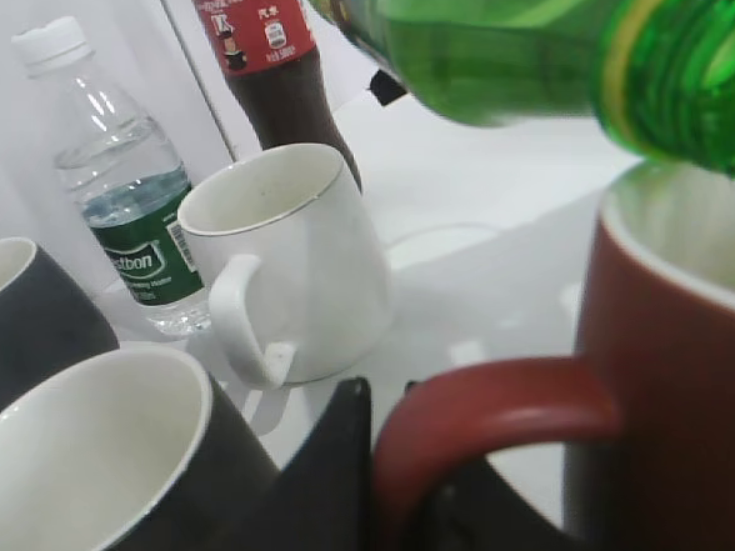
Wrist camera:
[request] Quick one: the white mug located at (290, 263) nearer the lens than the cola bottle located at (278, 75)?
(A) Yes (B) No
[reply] A
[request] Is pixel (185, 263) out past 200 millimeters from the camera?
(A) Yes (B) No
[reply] A
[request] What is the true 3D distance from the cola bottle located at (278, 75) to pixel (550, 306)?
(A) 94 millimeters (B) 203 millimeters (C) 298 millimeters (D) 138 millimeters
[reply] B
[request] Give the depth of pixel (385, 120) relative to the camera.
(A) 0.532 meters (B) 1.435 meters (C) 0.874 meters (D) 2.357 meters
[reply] A
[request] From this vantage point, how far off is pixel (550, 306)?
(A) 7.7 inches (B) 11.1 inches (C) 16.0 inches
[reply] B
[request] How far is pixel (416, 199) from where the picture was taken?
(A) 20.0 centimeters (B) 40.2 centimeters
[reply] B
